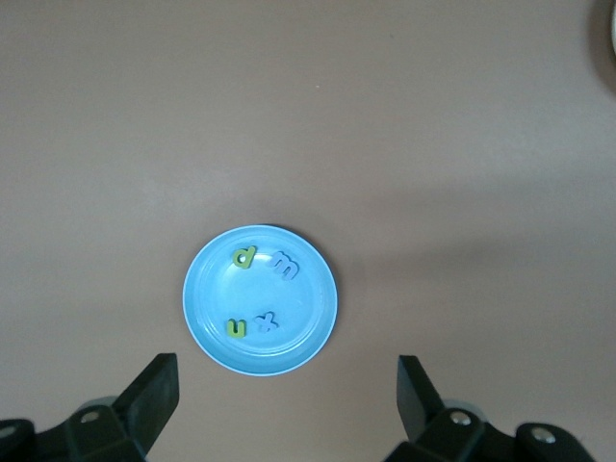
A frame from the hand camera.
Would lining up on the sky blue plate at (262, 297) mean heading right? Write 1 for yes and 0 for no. 0
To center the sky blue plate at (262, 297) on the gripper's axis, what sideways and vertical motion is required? Left: 5.5 cm / down: 5.1 cm
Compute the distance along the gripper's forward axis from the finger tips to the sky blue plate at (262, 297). About 33.1 cm
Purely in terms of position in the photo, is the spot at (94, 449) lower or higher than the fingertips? Lower
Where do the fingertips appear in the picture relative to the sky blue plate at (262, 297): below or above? Below
